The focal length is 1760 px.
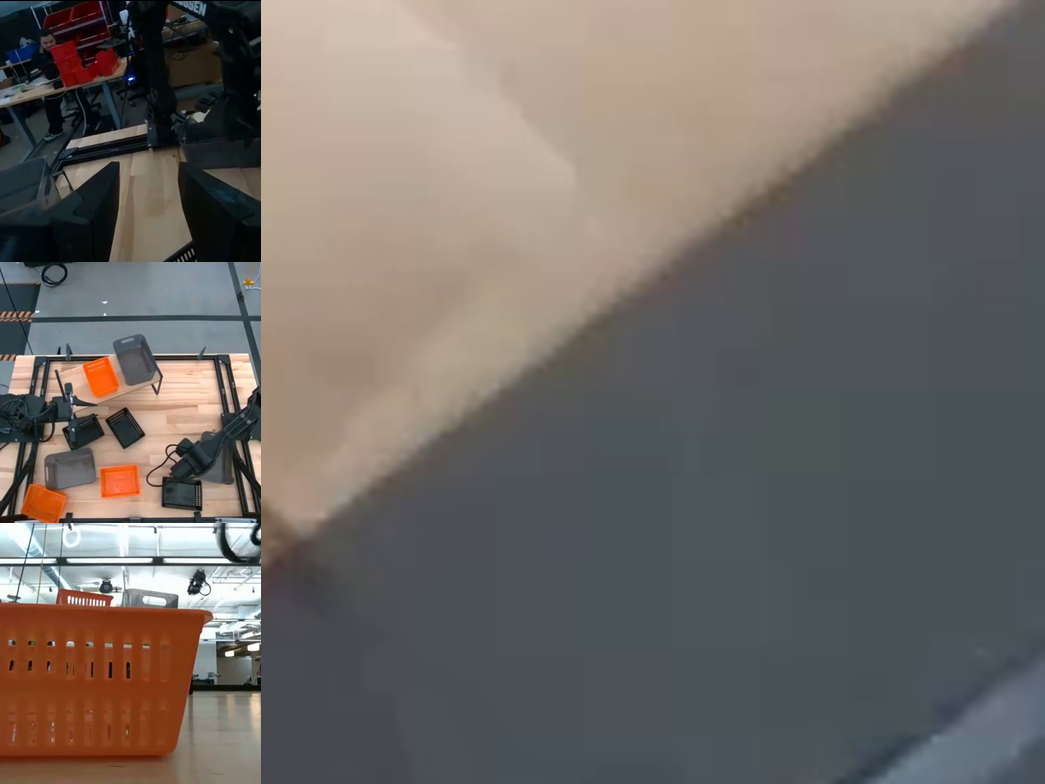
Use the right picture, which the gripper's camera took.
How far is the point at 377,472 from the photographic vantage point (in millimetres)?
180

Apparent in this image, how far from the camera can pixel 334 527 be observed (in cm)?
18.0

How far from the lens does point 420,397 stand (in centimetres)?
17.8

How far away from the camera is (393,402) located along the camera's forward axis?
0.582 feet

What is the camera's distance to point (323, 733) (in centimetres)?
18.3

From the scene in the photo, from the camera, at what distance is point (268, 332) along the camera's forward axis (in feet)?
0.556
